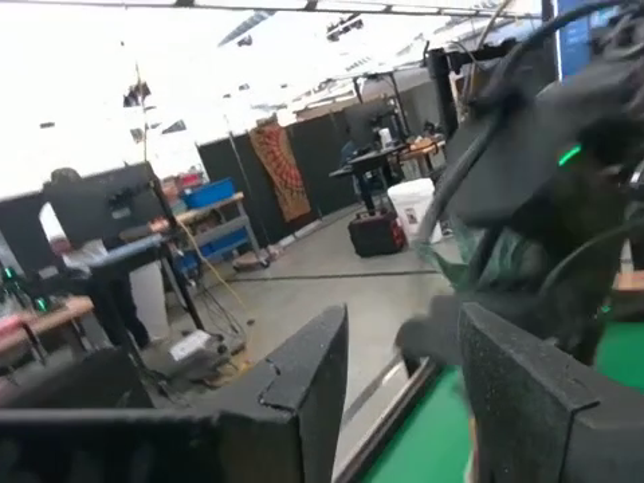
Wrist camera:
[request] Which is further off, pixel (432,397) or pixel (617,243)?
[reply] Pixel (432,397)
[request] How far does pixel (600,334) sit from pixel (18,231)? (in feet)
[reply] 12.6 ft
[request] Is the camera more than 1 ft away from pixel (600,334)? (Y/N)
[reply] N
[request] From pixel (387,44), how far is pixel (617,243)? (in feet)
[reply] 18.6 ft
